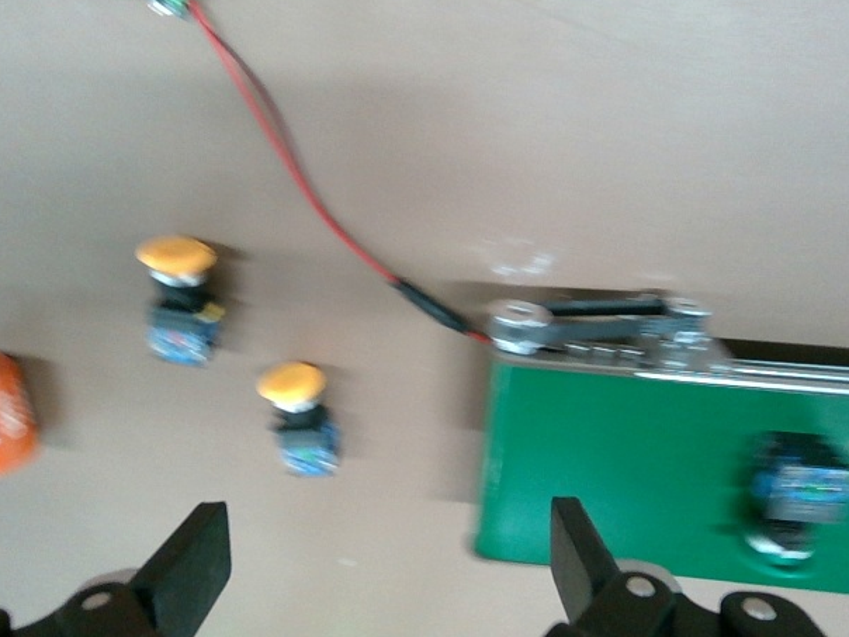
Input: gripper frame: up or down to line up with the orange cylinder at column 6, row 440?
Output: Down
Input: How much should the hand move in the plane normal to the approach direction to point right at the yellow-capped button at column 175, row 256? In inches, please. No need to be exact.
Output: Left: 6 inches, up: 3 inches
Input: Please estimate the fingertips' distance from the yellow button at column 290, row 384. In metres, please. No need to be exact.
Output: About 0.22 metres
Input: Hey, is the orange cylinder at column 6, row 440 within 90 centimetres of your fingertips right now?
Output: Yes
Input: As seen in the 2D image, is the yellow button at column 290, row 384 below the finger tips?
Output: No
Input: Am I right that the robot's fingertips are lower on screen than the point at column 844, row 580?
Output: No
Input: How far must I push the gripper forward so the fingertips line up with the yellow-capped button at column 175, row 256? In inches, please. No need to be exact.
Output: About 7 inches
